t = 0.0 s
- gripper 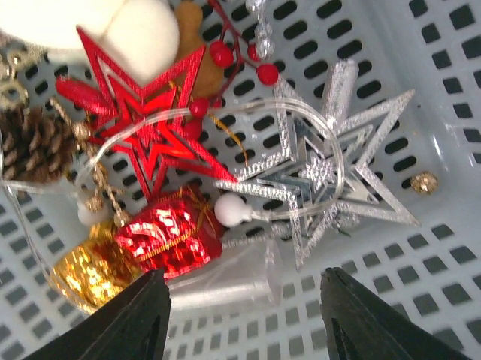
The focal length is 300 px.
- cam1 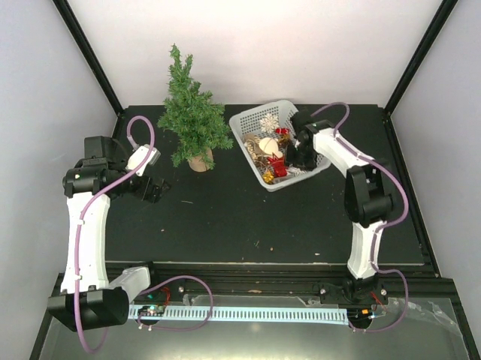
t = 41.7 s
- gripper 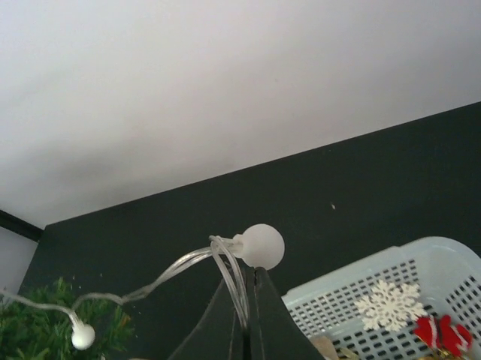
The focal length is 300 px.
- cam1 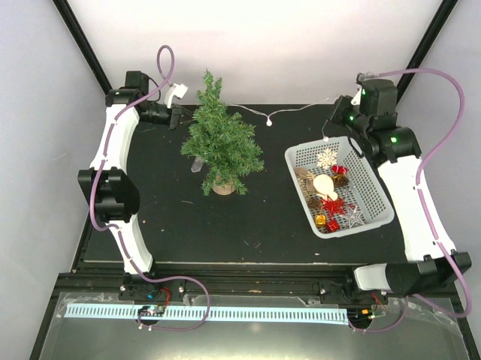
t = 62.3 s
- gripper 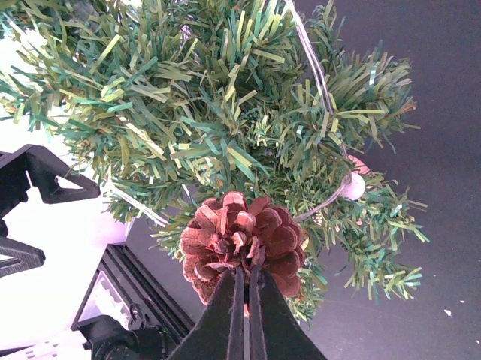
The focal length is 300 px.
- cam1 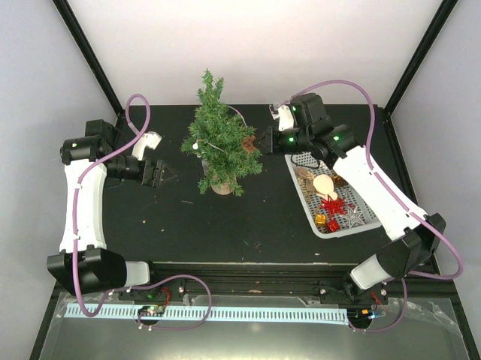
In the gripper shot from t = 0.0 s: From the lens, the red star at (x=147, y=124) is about 0.138 m away.
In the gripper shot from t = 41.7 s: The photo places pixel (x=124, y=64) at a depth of 0.444 m.
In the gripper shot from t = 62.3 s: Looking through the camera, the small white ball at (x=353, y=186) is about 0.153 m away.
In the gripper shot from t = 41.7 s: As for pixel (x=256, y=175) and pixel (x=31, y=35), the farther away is pixel (x=256, y=175).
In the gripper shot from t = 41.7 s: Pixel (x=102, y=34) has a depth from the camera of 0.407 m.
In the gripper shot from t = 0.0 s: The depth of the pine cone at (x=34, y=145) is 0.135 m.
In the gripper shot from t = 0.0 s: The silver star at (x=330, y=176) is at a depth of 0.145 m.
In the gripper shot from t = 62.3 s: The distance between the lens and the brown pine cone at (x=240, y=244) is 0.094 m.
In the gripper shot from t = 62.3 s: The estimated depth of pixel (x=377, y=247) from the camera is 0.180 m.
